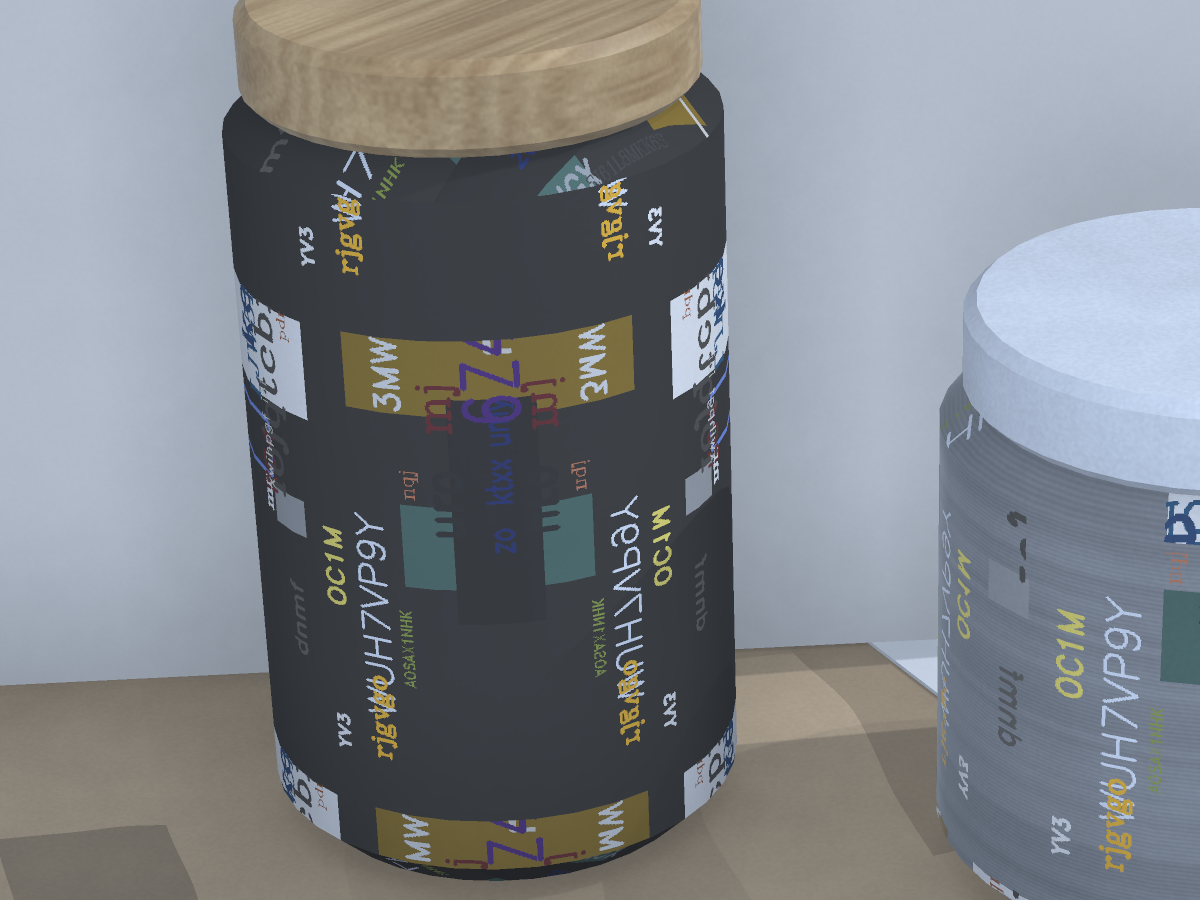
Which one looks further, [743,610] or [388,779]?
[743,610]

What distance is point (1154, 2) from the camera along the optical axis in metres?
0.56

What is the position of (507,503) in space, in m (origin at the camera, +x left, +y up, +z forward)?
(0.014, -0.008, 0.510)

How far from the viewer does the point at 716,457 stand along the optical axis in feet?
1.75

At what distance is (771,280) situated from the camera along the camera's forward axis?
0.58m

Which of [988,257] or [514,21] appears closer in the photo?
[514,21]

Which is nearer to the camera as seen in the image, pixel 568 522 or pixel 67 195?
pixel 568 522

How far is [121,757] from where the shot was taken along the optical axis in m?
0.58

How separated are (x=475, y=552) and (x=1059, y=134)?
0.435 feet

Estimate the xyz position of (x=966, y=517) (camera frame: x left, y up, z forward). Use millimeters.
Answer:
(-55, -10, 507)

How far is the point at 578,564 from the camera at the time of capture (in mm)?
517

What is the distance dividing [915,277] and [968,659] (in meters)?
0.09

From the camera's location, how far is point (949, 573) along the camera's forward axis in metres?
0.52

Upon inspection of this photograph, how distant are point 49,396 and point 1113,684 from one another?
199 millimetres

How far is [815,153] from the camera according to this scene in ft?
1.88

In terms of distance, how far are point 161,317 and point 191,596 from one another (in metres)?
0.05

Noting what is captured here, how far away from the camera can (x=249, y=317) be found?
20.53 inches
